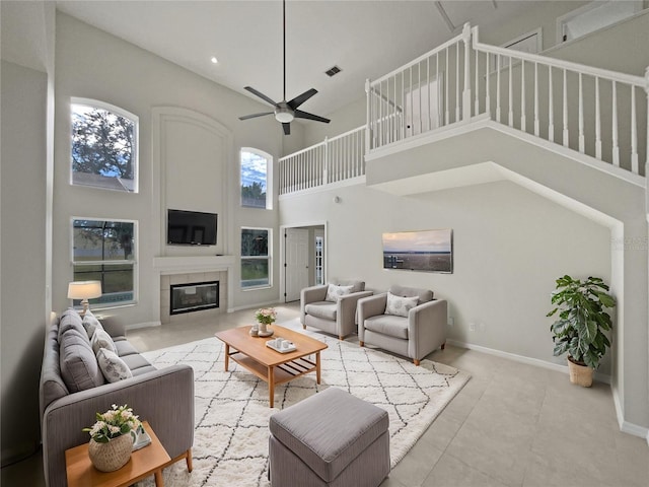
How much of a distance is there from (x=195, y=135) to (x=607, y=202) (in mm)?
6464

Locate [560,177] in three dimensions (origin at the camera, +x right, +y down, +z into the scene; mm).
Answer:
(2162, -609, 2592)

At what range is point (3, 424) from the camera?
6.23 ft

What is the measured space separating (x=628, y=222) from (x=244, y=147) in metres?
6.61

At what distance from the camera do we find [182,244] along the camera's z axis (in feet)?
18.6

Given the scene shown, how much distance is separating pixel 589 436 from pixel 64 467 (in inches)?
139

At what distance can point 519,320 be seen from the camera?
12.1ft

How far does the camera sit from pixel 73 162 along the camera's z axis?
15.1ft

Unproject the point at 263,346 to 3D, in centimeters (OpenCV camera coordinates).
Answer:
(-68, 115, 315)

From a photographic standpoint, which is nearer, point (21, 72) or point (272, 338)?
point (21, 72)

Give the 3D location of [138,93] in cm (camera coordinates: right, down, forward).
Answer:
(-344, -276, 522)

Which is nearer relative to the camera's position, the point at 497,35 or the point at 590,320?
the point at 590,320

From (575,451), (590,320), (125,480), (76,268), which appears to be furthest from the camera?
(76,268)

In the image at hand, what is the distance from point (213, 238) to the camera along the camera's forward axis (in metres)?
6.14

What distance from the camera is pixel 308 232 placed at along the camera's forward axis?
26.6 ft

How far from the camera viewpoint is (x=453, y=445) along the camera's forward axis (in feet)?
7.02

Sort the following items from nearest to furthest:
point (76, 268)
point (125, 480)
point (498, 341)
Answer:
point (125, 480)
point (498, 341)
point (76, 268)

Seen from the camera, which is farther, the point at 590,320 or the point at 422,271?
the point at 422,271

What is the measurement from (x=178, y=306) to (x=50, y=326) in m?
3.19

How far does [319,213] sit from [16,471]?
17.5ft

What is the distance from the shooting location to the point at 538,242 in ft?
11.7

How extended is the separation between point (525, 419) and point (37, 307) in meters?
4.09

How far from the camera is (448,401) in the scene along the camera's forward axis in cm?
272
